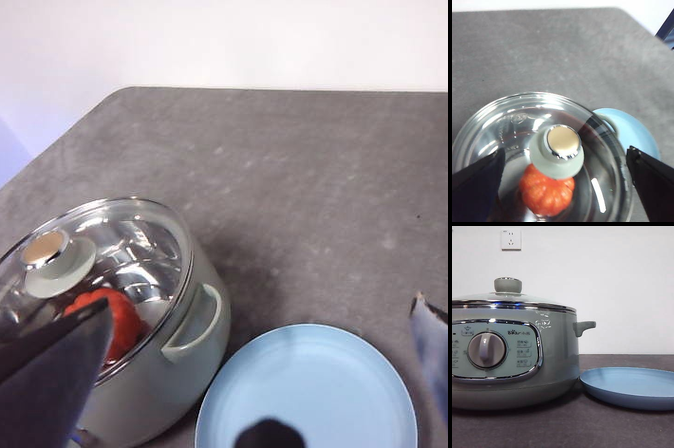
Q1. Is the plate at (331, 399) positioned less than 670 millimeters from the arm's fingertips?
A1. Yes

